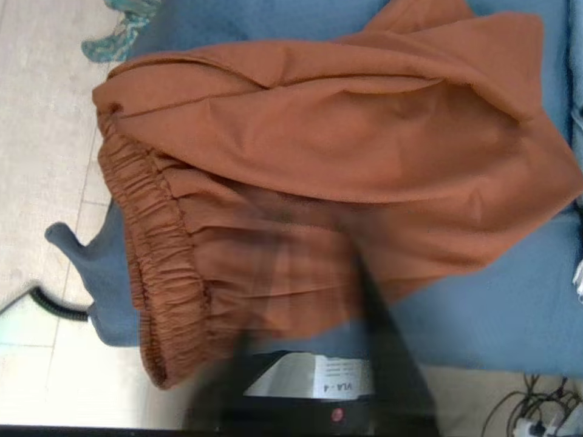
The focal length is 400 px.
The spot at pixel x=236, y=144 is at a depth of 12 in.
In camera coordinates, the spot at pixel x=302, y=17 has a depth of 14 in.
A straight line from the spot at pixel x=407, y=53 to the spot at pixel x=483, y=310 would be 11 in long.
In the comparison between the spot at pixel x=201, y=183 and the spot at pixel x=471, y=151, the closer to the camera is the spot at pixel x=201, y=183.
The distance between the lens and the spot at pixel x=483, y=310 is 17 in.
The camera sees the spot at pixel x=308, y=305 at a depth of 12 in.
